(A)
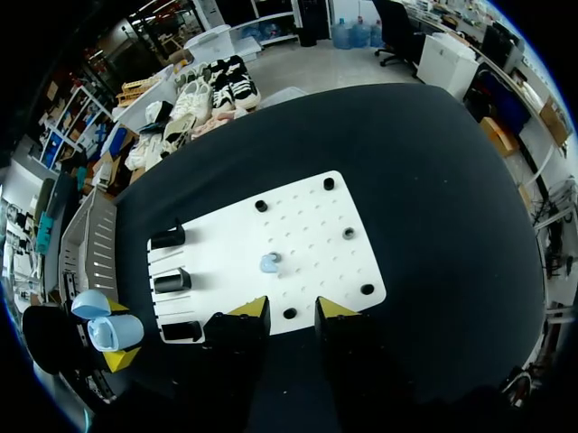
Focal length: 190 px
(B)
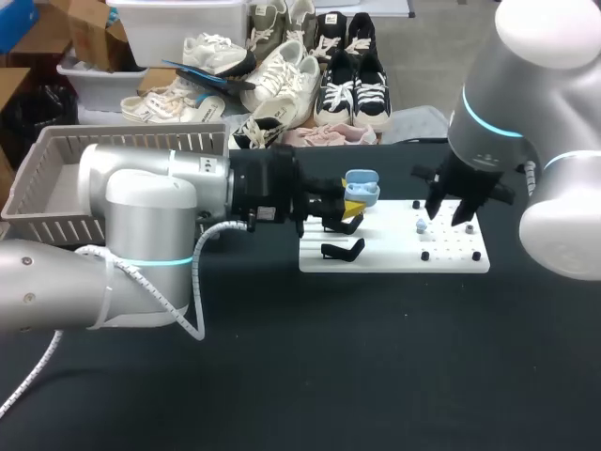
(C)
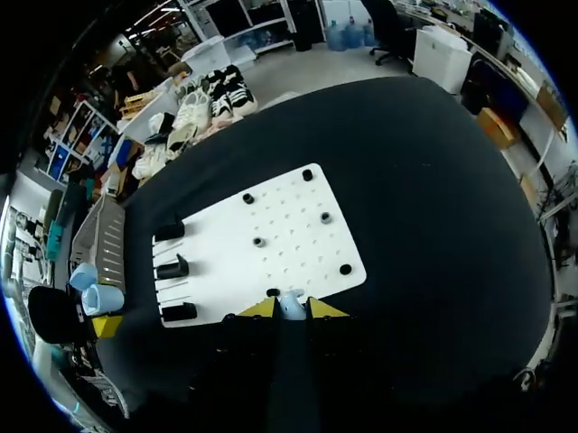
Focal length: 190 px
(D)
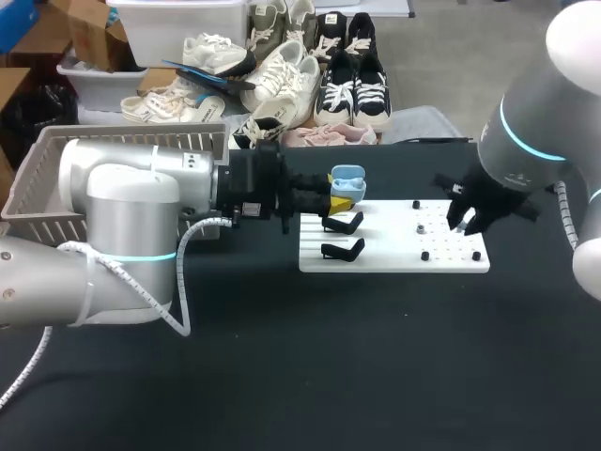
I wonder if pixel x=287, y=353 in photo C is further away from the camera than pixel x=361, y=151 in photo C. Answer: No
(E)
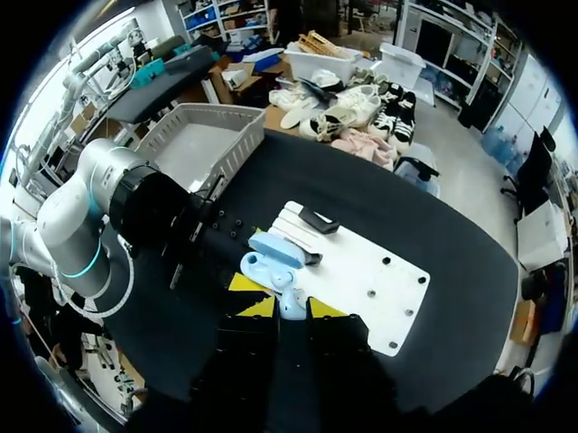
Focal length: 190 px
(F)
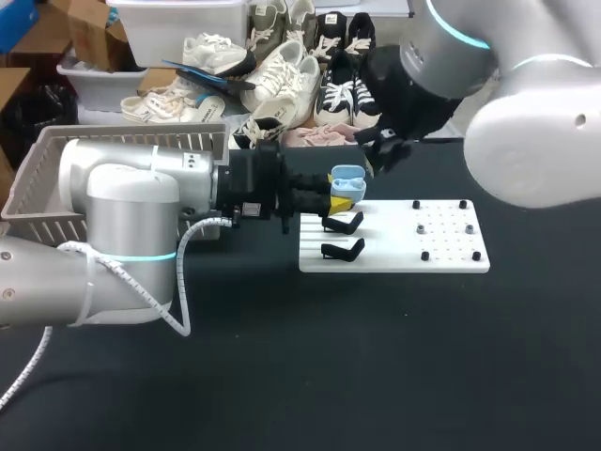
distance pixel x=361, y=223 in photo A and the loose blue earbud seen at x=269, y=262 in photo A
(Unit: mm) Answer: Approx. 106 mm
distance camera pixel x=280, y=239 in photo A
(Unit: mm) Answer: Approx. 205 mm
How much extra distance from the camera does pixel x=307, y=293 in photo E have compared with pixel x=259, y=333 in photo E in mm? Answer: Approx. 207 mm
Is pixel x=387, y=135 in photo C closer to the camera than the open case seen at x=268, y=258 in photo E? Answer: No
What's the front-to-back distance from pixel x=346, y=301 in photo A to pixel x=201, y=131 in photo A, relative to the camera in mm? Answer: Approx. 379 mm
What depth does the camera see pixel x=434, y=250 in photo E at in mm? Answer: Approx. 294 mm
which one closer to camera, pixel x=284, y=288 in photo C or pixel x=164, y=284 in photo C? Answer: Pixel x=284, y=288 in photo C
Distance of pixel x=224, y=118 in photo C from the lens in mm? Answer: Approx. 658 mm
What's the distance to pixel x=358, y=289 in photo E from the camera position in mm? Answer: Approx. 279 mm
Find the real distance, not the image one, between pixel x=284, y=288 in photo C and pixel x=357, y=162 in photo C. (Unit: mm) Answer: Approx. 182 mm
